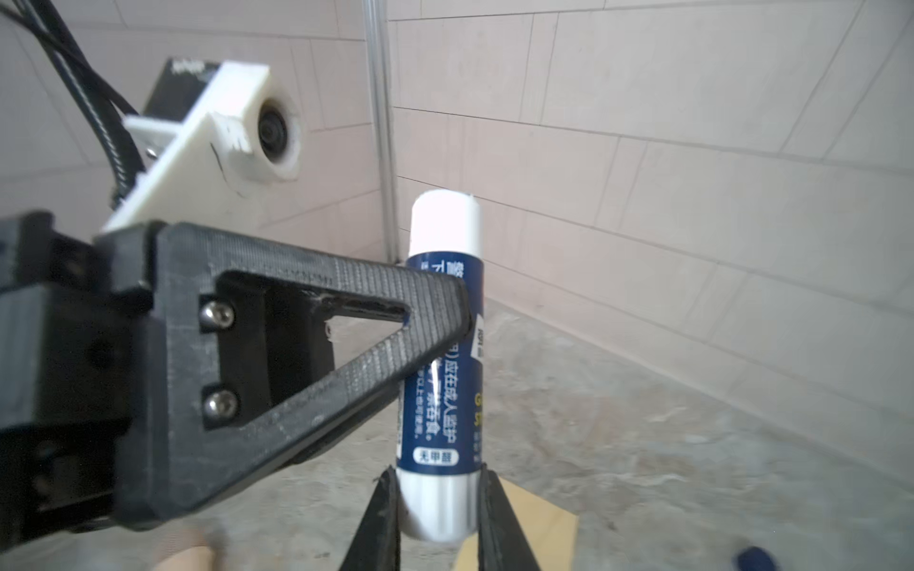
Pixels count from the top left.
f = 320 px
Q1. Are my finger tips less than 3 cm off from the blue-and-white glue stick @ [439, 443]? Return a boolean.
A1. true

